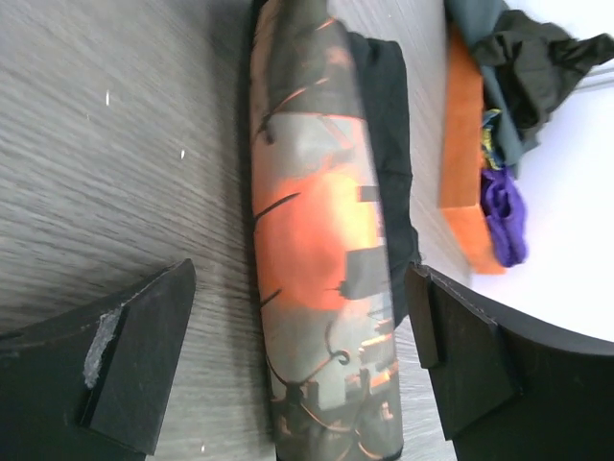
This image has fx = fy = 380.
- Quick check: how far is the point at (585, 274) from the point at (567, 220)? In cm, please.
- 9.8 cm.
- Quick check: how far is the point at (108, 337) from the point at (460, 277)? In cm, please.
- 56.9 cm.
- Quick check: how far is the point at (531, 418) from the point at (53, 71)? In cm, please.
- 15.7 cm.
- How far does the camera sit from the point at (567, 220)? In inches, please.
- 25.2 in.
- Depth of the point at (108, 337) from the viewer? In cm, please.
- 8.7 cm.
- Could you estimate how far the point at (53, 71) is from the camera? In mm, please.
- 117 mm.
